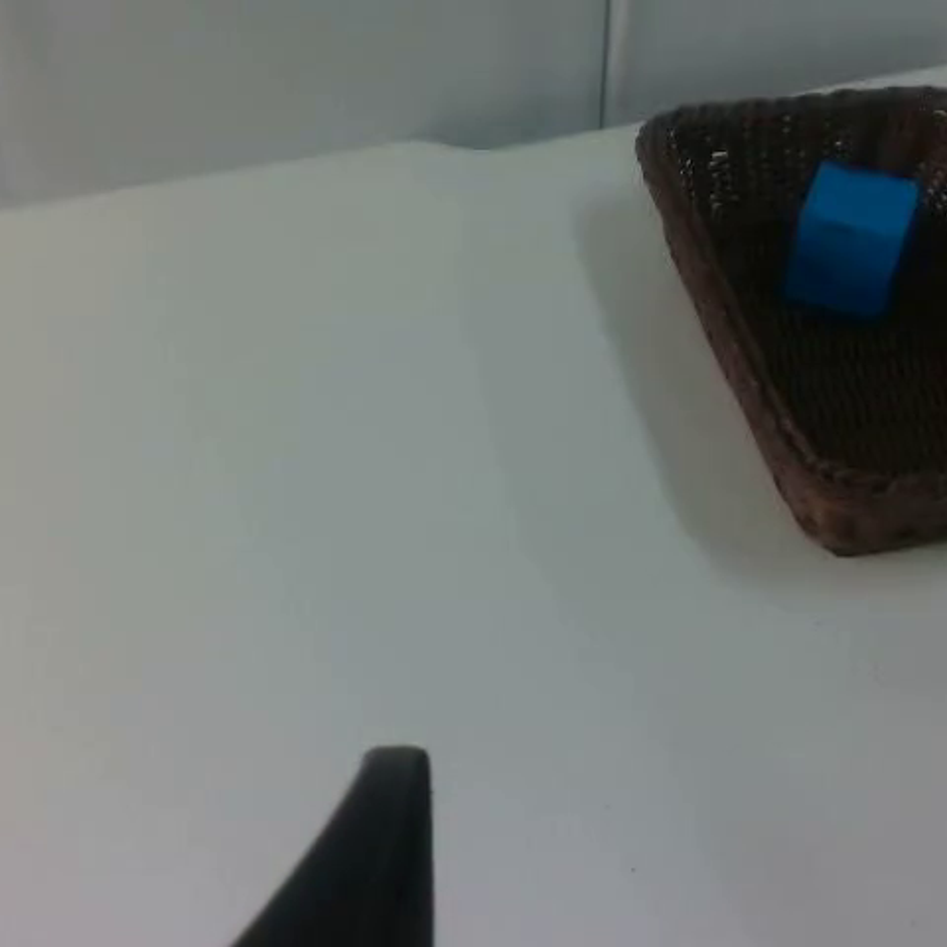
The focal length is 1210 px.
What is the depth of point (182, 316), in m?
0.652
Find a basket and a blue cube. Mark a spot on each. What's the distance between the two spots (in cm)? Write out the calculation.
Basket: at (873, 399), depth ~ 58.3 cm
Blue cube: at (853, 237), depth ~ 57.8 cm
Offset across the image ~ 7.7 cm
Depth offset = 58.3 - 57.8 = 0.5 cm
Total distance = sqrt(offset across the image**2 + depth offset**2) = sqrt(7.7**2 + 0.5**2) = 7.7 cm
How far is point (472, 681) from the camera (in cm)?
48.7
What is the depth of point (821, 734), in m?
0.467
